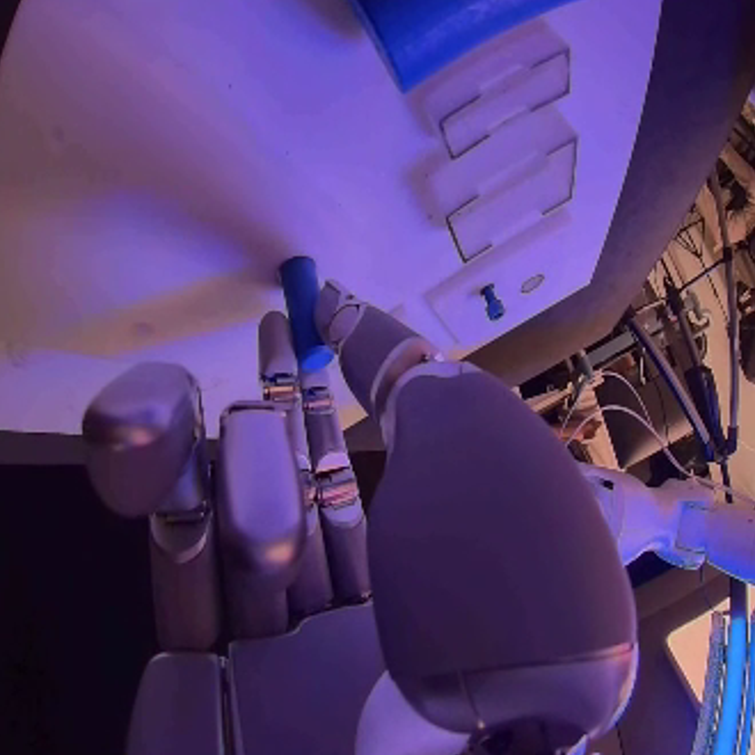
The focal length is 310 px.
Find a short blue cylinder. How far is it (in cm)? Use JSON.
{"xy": [300, 275], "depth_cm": 12.7}
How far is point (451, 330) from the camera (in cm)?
26.3
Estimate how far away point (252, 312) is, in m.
0.16
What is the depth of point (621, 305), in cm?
43.5
